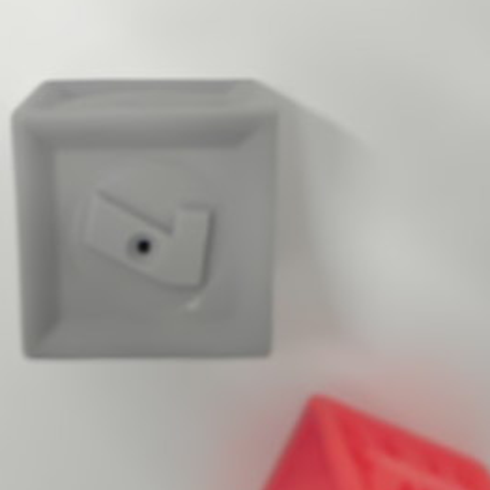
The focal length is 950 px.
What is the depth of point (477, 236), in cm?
25.3
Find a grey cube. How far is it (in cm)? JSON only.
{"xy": [143, 174], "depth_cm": 19.4}
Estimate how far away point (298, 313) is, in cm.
25.8
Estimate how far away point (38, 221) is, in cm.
19.5
